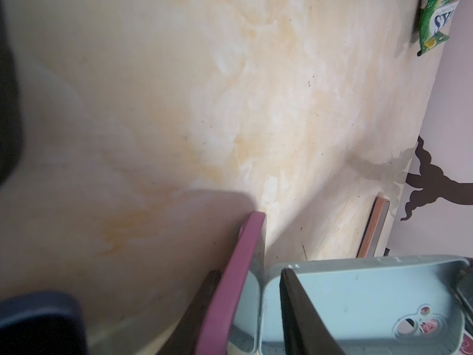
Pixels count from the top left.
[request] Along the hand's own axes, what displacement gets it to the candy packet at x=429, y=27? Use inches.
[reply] right by 8.8 / up by 4.9 / forward by 8.8
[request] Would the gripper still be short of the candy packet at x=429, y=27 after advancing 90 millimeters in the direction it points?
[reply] Yes.
